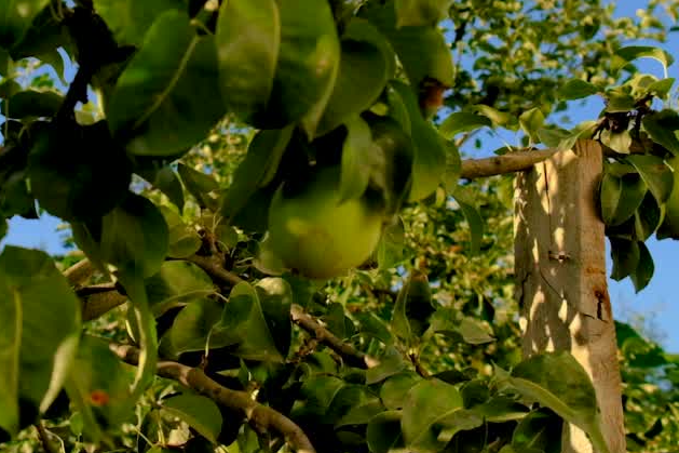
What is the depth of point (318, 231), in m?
0.772
